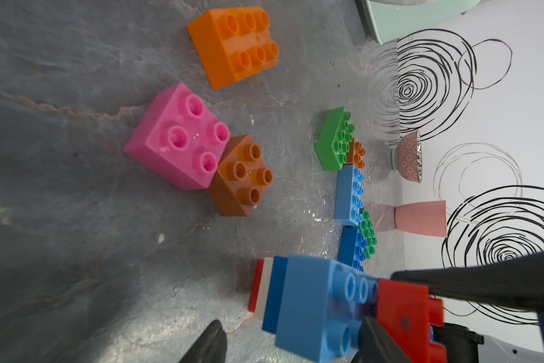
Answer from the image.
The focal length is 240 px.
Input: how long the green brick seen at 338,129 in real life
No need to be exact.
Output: 7 centimeters.
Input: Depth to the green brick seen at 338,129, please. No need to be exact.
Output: 25 centimeters.
